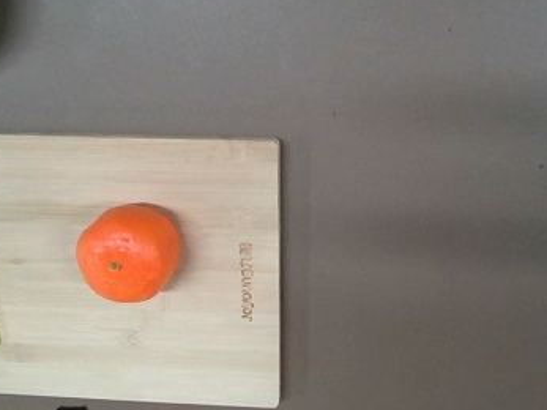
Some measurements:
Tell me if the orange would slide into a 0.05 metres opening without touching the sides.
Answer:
Nope.
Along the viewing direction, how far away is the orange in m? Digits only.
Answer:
0.446
